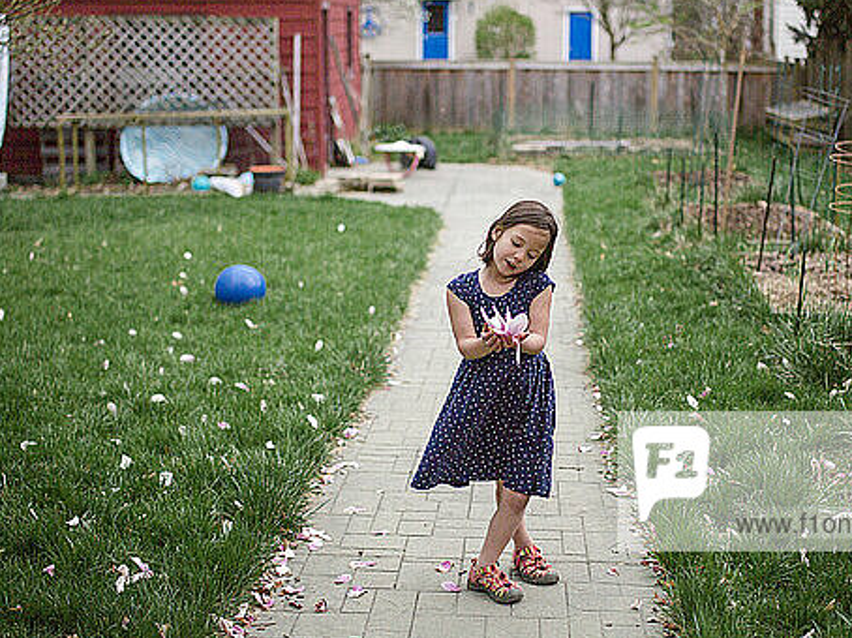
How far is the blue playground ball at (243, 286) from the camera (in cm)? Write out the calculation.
Opposite edges: (214, 284), (266, 284)
True size ≈ 34.8 cm
Size in pixels = 266 − 214 = 52 px
Focal length ≈ 1150 px
Distance = focal length × true size ÷ size in pixels = 1150 × 34.8 ÷ 52 = 769.6 cm
